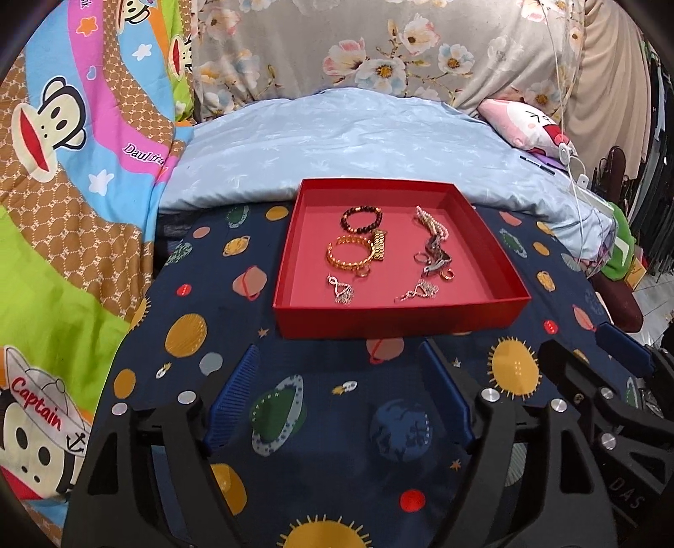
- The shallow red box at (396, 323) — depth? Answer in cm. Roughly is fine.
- Approximately 22 cm
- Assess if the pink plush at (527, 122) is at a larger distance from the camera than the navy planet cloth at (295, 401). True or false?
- True
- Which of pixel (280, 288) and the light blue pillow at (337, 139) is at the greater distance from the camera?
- The light blue pillow at (337, 139)
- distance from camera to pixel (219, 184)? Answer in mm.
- Approximately 393 mm
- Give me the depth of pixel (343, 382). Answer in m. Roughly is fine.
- Approximately 0.21 m
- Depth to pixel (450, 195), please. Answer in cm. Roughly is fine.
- Approximately 38 cm
